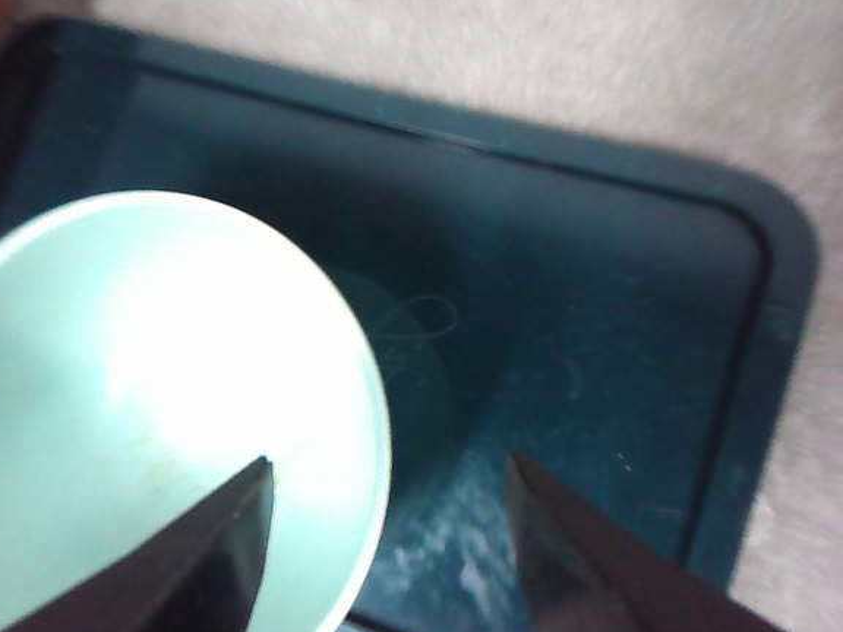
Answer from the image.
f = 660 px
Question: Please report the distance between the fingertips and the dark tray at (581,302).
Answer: 90mm

